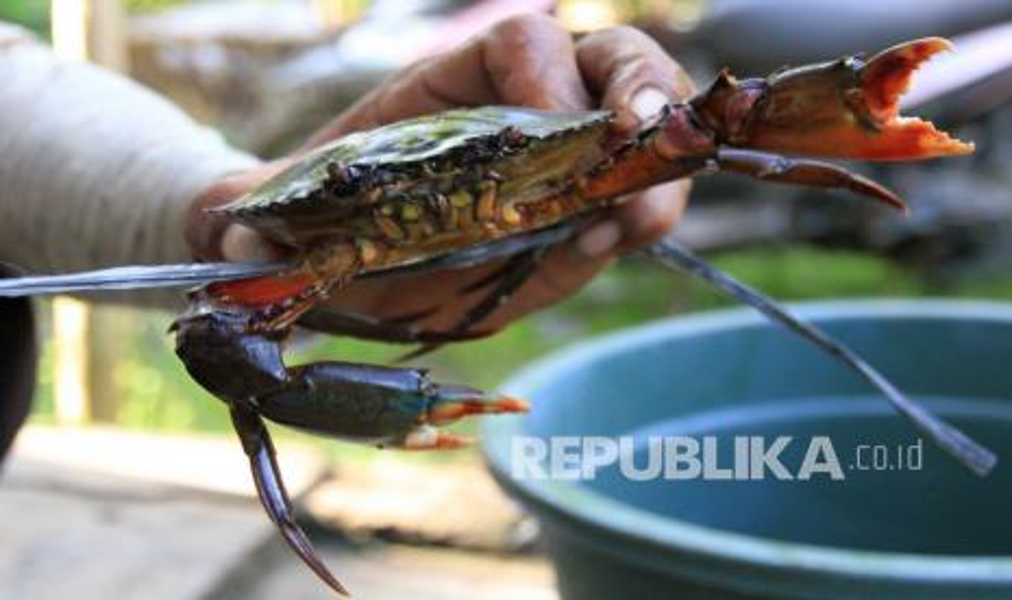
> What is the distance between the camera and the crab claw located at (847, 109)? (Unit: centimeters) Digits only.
50.8
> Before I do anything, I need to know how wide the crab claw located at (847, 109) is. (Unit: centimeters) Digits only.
2.4
